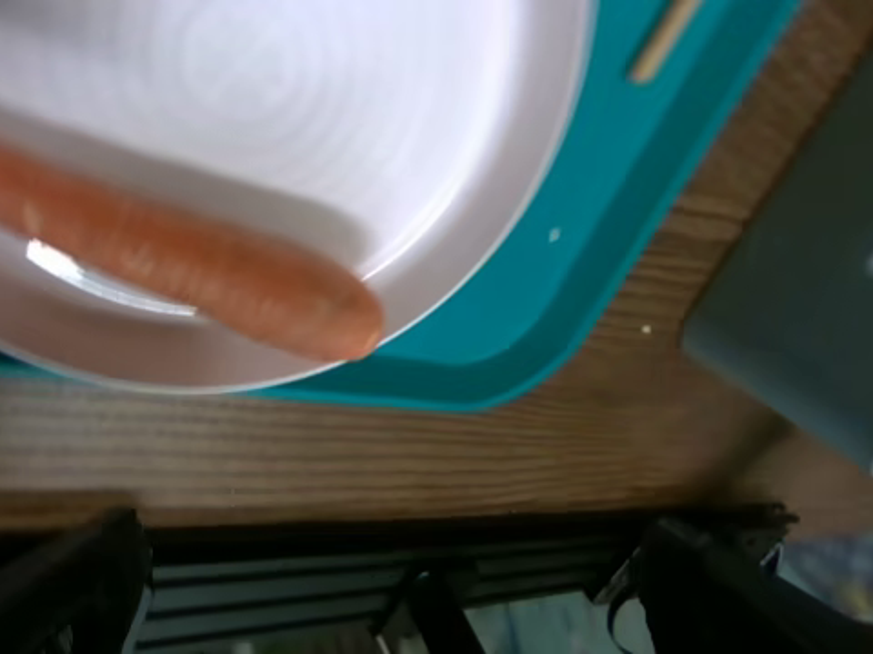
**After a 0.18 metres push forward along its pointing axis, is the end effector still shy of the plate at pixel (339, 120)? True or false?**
false

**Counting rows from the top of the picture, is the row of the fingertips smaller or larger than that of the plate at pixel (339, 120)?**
larger

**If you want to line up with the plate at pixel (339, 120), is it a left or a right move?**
left

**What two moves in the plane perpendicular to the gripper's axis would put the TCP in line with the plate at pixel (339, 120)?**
0.015 metres to the left and 0.051 metres up

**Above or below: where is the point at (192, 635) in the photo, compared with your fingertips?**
below

